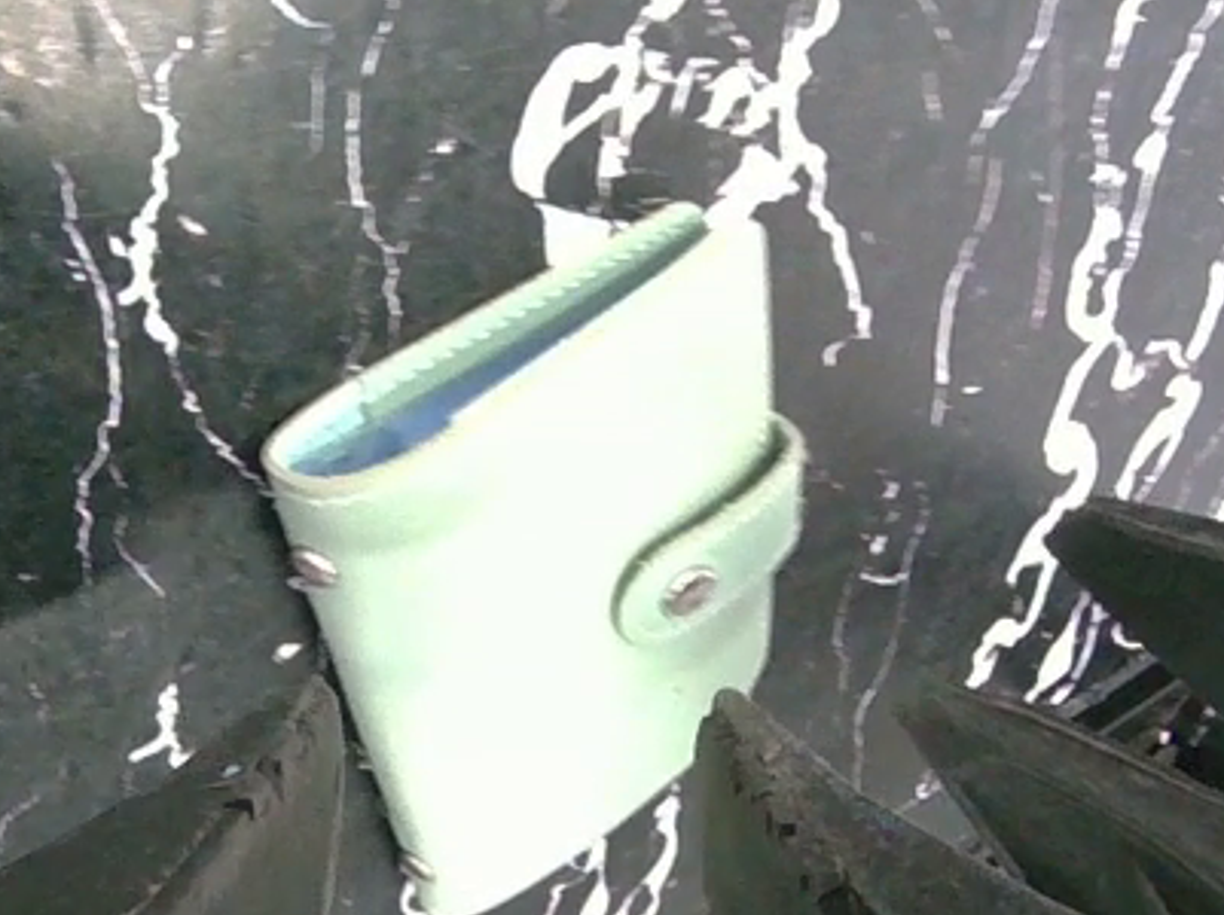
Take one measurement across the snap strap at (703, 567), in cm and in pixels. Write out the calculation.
Actual size ≈ 4.0 cm
Edge pixels: (633, 643), (805, 461)
Apparent size = √((805 − 633)² + (643 − 461)²) = 250 px
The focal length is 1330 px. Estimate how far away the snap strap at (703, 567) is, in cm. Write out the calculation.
Depth = focal length × actual size ÷ apparent size = 1330 × 4.0 ÷ 250 = 21.3 cm
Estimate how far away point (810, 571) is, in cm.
26.1
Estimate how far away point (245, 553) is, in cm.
17.3
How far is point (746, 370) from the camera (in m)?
0.198
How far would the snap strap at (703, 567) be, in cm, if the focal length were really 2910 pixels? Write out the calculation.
Depth = focal length × actual size ÷ apparent size = 2910 × 4.0 ÷ 250 = 46.6 cm
